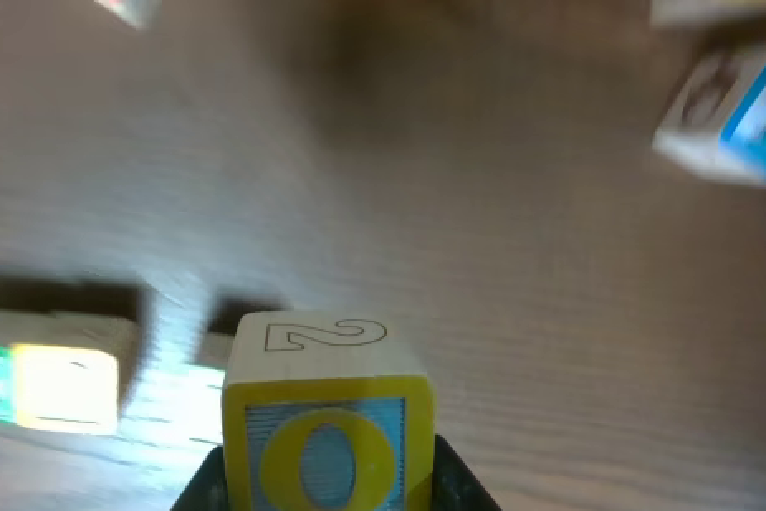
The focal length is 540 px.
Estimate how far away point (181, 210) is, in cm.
19.0
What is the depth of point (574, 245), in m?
0.203
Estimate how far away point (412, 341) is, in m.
0.209
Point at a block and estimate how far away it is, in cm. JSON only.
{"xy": [326, 391], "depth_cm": 7.6}
